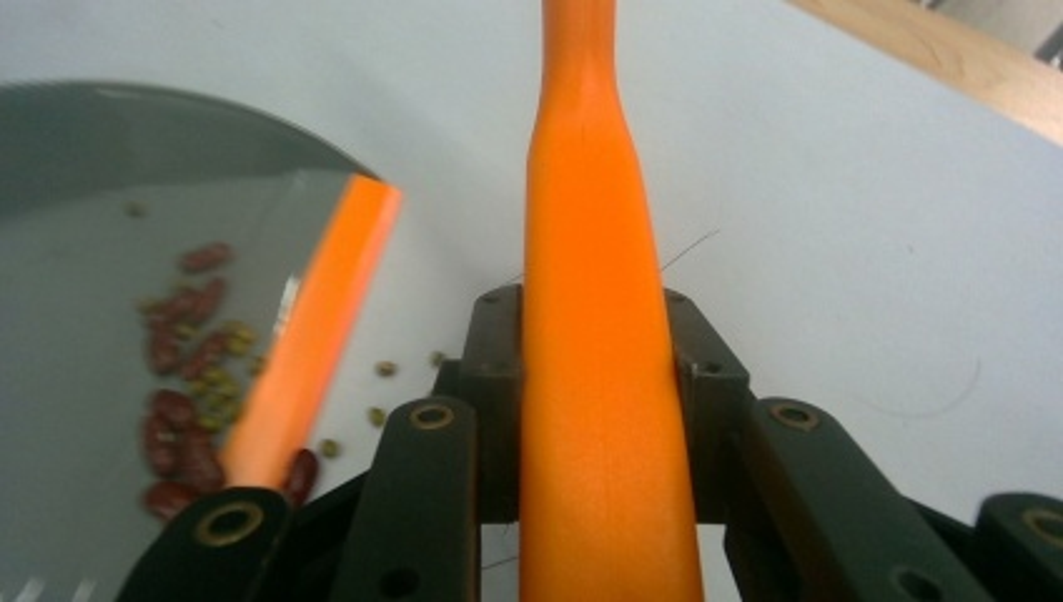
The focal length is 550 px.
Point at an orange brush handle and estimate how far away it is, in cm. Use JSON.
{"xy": [272, 432], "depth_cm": 14.2}
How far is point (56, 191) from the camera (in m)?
0.182
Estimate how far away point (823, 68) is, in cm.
23.8
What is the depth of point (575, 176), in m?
0.103
